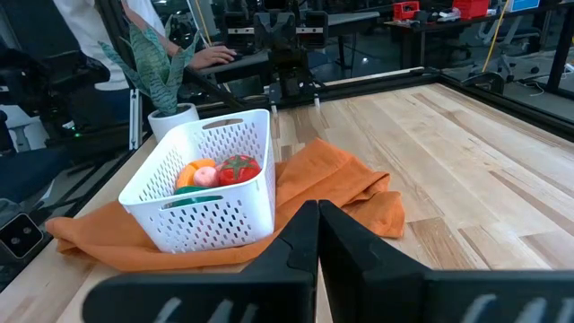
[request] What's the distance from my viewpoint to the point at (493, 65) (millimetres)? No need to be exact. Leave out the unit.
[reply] 3356
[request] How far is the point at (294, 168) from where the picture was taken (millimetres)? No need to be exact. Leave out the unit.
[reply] 411
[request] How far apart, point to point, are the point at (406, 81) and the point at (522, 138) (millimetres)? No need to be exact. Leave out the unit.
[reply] 357
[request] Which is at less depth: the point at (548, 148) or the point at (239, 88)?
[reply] point at (548, 148)
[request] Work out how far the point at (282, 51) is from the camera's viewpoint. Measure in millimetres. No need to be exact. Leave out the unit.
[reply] 660
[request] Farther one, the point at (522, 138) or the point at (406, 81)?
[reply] point at (406, 81)
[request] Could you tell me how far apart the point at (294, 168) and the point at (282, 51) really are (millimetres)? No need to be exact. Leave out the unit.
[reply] 360
